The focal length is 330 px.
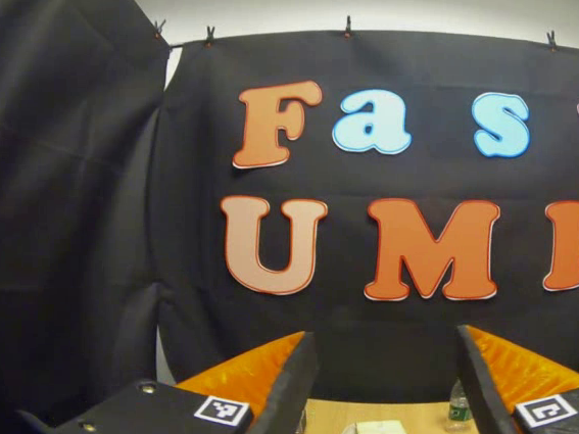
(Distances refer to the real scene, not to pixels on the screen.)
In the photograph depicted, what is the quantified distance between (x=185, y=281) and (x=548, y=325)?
3.108 feet

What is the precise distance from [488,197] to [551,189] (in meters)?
0.175

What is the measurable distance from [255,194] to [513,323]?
718 mm

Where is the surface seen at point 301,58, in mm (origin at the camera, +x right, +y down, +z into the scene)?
(11, -436, 719)

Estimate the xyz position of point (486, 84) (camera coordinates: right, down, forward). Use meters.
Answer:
(0.454, -0.353, 0.605)

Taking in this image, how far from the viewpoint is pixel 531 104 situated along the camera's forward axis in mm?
569

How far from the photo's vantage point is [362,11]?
0.955 meters

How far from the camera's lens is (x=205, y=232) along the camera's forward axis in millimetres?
831

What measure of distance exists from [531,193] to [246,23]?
3.799ft

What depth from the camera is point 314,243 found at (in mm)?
722

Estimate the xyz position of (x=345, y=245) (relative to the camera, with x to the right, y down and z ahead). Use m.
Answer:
(0.121, 0.072, 0.709)

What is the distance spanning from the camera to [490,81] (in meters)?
0.602

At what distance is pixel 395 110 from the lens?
0.658 meters

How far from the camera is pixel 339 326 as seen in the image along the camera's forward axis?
28.80 inches

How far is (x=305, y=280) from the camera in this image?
0.742 m

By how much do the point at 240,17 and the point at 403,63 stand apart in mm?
763

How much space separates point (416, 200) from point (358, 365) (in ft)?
1.602

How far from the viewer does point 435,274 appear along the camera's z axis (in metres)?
0.657

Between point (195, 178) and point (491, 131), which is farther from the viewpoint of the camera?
point (195, 178)
